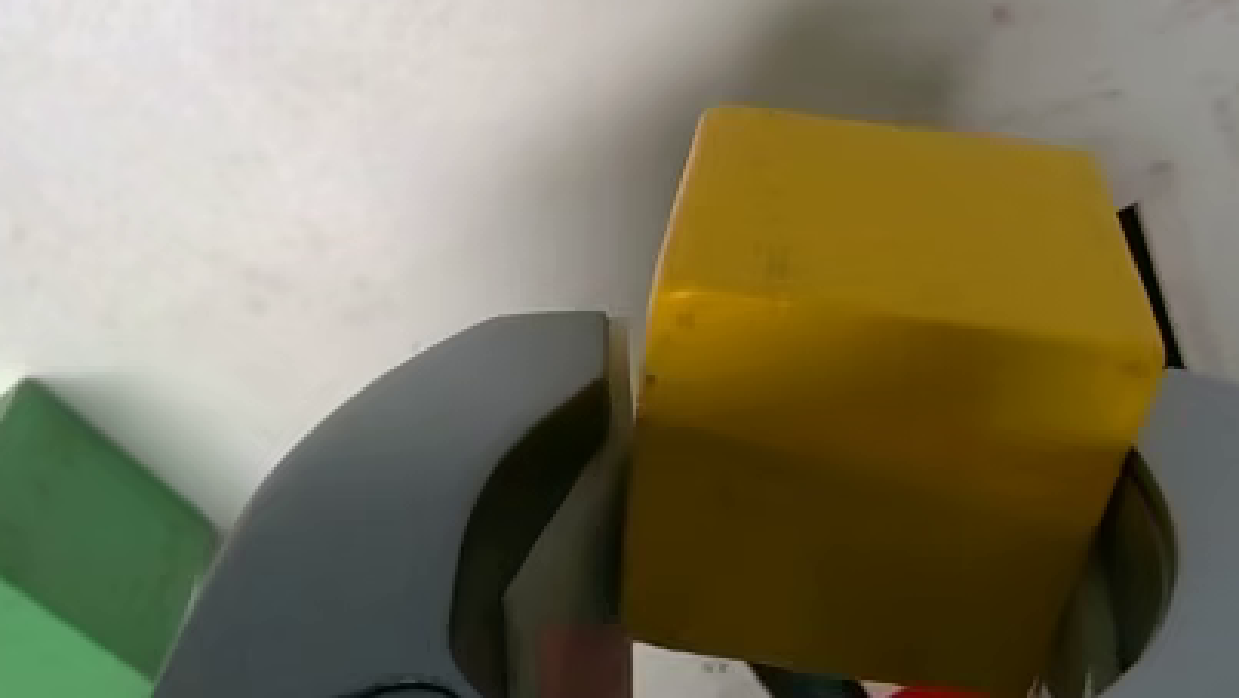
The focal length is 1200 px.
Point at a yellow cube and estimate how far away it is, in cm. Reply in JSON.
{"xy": [893, 401], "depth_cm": 9.2}
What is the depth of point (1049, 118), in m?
0.18
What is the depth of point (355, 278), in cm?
18.9
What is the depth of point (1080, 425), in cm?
8.9
